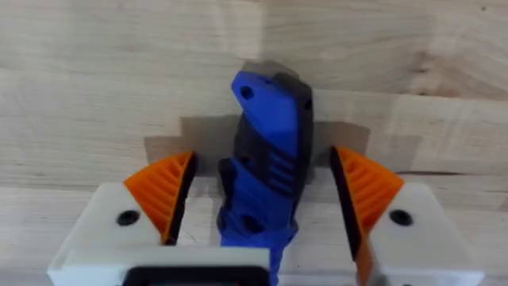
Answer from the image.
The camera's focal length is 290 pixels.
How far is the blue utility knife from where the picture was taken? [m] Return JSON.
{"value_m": 0.17}
